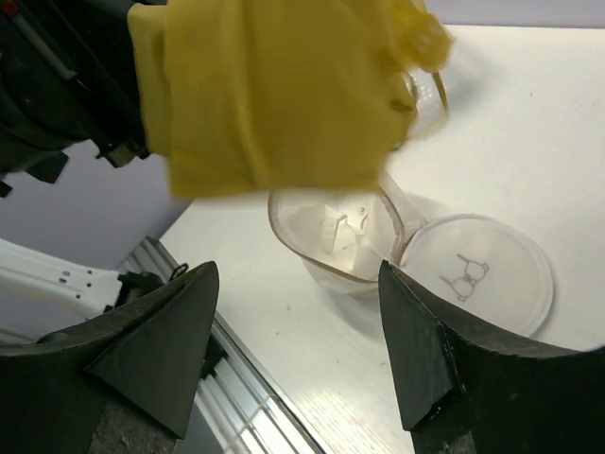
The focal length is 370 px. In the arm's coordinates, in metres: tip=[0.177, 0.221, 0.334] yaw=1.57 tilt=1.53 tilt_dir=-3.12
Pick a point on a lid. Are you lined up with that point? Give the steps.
Lid: pixel (475, 262)
Spot straight below the gripper: (458, 415)
Error right in the picture ≈ 0.058 m
Error up in the picture ≈ 0.157 m
Picture right, in the arm's axes = (cos(yaw), sin(yaw)) = (cos(1.57), sin(1.57)) = (0.001, 1.000)
Picture up, in the arm's axes = (-sin(yaw), cos(yaw)) = (-1.000, 0.001)
Move = error right × picture right + error up × picture up = 0.058 × (0.001, 1.000) + 0.157 × (-1.000, 0.001) = (-0.157, 0.058) m
Goal = tip + move = (0.177, 0.221) + (-0.157, 0.058) = (0.020, 0.279) m
Distance to move = √((-0.157)² + 0.058²) = 0.167 m
Lined up (within 0.02 m)? 0.167 ≥ 0.02, so no
